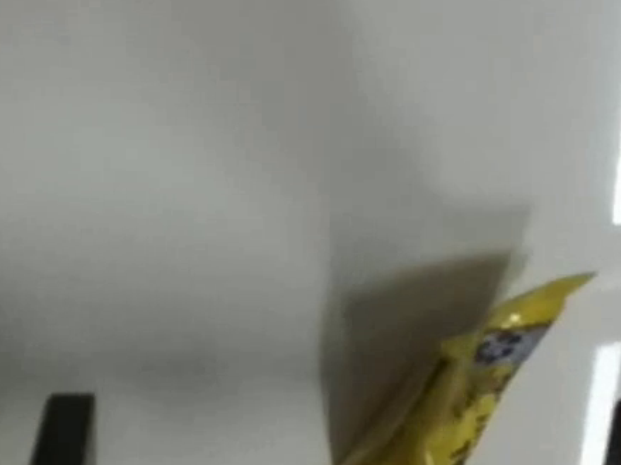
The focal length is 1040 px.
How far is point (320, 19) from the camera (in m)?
0.133
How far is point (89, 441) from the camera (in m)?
0.144
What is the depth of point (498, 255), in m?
0.175
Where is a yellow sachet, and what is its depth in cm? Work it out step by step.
Position in the image: (432, 447)
Edge pixels: (394, 398), (467, 460)
Size in pixels = sqrt((467 - 394)^2 + (460 - 398)^2) = 96 px
Physical size ≈ 1.8 cm
Distance = focal length * physical size / size in pixels = 1040 * 1.8 / 96 = 19.5 cm
